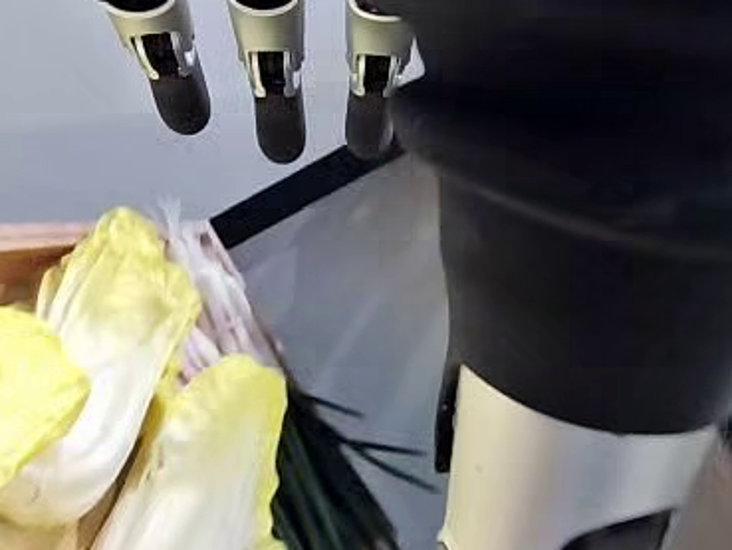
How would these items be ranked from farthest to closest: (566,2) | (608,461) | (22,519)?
(22,519) → (608,461) → (566,2)

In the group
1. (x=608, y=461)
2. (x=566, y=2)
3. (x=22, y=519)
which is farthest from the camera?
(x=22, y=519)

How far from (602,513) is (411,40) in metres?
0.11

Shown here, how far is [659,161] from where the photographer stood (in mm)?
52

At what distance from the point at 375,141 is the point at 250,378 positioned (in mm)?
184

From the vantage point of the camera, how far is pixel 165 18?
0.13 meters

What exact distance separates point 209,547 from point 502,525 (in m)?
0.22

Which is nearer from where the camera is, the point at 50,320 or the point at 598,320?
the point at 598,320

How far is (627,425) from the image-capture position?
70 millimetres

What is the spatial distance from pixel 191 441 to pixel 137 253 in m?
0.09

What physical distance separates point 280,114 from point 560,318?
0.458ft

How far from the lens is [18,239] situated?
265mm

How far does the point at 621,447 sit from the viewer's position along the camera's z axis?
7.0 cm

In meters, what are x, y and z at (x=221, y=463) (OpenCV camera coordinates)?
(-0.067, 0.088, 0.293)

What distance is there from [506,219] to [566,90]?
15 millimetres

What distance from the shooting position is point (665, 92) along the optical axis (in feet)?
0.16

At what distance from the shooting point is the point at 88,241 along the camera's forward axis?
0.30 m

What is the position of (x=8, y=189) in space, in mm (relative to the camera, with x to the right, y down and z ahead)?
(-363, -88, 625)

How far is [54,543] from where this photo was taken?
9.69 inches

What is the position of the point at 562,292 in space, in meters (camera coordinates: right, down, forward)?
(0.021, 0.002, 0.063)

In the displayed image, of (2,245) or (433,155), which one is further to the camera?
(2,245)

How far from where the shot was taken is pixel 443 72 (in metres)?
0.06
